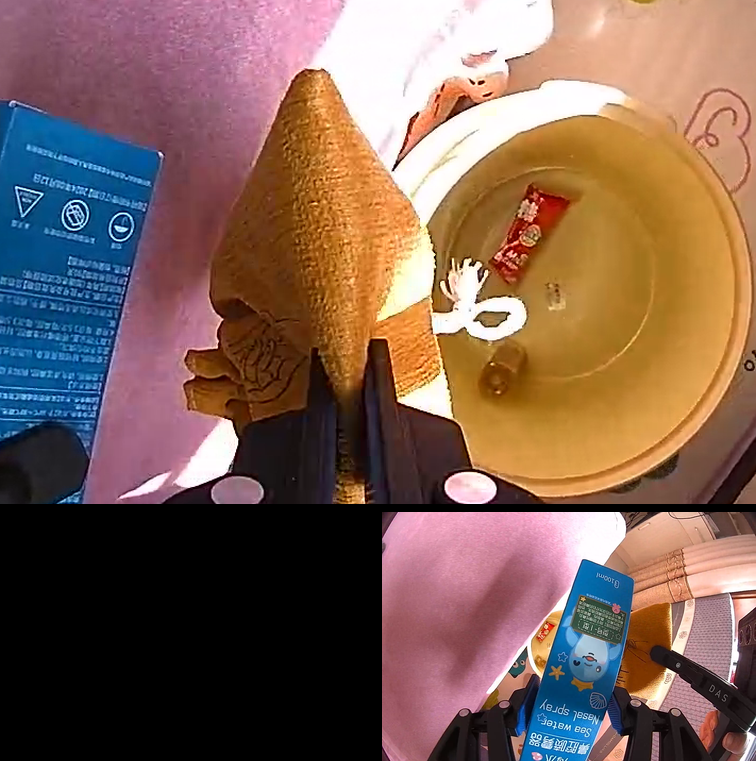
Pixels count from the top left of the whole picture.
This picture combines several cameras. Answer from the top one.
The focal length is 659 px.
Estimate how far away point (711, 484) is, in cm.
60.1
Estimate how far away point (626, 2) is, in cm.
66.4
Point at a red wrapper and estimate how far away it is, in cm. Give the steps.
Location: (531, 232)
Endpoints: (504, 279), (550, 193)
Size in the image = √((550 - 504)² + (279 - 193)²) = 98 px
Actual size ≈ 10.5 cm
Depth = focal length · actual size / size in the image = 659 · 10.5 / 98 = 70.6 cm
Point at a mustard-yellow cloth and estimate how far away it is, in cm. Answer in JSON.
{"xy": [324, 232], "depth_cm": 12.8}
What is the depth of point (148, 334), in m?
0.312
